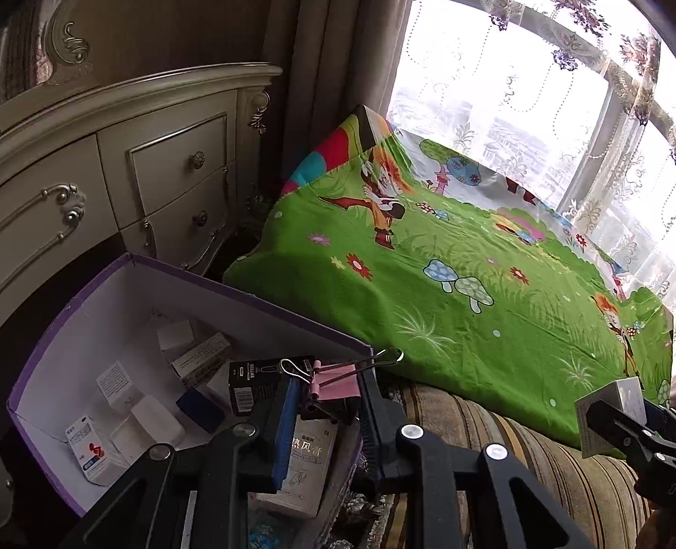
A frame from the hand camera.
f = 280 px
**Question:** What's the distance to the pink binder clip located at x=336, y=383 from the camera position, in cm?
**Answer:** 10.8

**Question:** What's the distance to the open purple box located at x=100, y=297 from the camera position, in cm?
**Answer:** 23.8

**Question:** Length of the straight line joining the pink binder clip located at x=336, y=383 and the open purple box located at x=100, y=297, in cm?
**Answer:** 29.8

